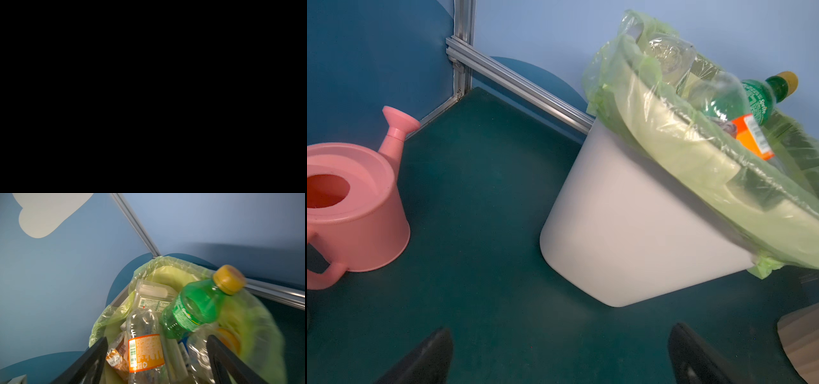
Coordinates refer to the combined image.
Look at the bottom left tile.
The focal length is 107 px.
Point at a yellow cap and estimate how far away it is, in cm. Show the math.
Pixel: (228, 278)
Edges: (220, 289), (238, 270)
Apparent size = sqrt((238 - 220)**2 + (289 - 270)**2) = 26 px
Real size ~ 2.9 cm
Distance from the camera = focal length * real size / apparent size = 107 * 2.9 / 26 = 11.9 cm
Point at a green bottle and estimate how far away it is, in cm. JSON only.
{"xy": [194, 307], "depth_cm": 14.1}
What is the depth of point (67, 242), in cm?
43.1
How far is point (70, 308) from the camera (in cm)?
50.3
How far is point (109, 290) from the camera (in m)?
0.572
